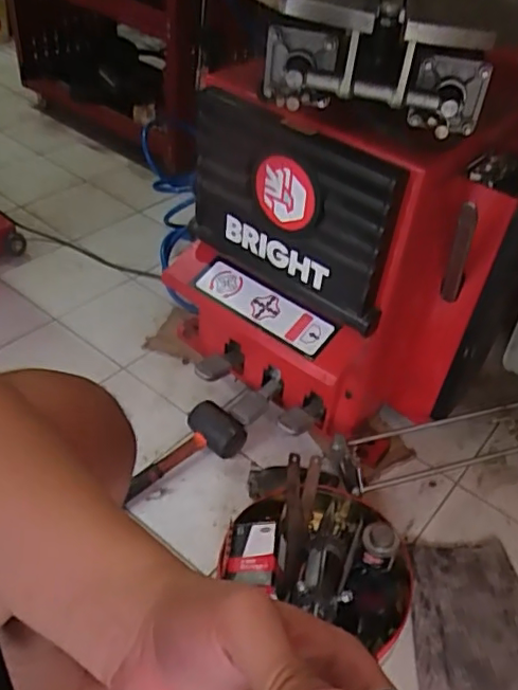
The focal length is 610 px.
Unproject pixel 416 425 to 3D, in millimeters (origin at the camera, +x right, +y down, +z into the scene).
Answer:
(258, 133, 989)

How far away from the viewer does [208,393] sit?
41.89 inches

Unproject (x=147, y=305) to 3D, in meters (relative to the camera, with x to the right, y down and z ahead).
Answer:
(-0.227, -0.081, 1.271)

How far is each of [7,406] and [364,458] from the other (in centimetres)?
77.1

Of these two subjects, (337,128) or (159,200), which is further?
(159,200)

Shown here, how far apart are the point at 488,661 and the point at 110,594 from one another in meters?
0.706

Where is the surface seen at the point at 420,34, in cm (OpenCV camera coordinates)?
(13.7, -26.4, 52.2)

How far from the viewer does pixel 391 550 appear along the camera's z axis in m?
0.825

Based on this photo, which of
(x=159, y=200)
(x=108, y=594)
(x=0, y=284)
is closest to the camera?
(x=108, y=594)

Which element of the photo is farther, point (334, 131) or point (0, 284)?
point (0, 284)

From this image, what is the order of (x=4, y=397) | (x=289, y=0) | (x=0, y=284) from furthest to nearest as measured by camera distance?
(x=0, y=284)
(x=289, y=0)
(x=4, y=397)

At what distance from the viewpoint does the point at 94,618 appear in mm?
264

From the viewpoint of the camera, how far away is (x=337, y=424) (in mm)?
991

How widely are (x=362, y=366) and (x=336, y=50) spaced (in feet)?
1.491

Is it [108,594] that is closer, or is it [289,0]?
[108,594]

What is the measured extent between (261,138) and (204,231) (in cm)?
19.9

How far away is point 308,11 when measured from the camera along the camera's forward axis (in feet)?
1.747

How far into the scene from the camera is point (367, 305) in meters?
0.827

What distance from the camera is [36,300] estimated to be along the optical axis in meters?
1.278

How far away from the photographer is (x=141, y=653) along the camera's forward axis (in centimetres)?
24.8

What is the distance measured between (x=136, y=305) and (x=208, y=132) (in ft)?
1.549

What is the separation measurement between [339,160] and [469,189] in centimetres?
18.2

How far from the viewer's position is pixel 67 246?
4.577 ft
